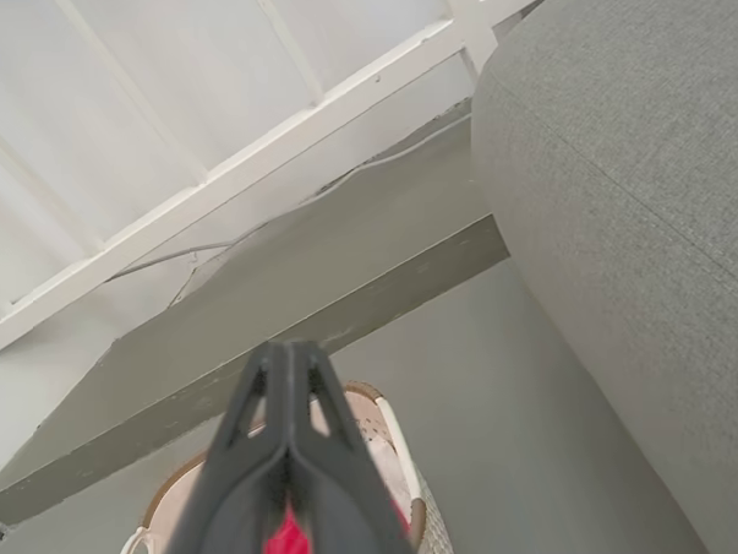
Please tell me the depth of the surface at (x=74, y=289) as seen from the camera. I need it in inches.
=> Around 34.0 in.
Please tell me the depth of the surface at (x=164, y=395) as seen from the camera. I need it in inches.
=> Around 33.0 in.
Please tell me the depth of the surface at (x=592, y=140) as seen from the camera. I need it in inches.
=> Around 14.0 in.
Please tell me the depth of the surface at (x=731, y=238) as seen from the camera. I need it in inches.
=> Around 10.4 in.
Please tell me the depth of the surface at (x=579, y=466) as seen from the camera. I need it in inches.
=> Around 22.1 in.
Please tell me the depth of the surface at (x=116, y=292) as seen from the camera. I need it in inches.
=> Around 41.4 in.
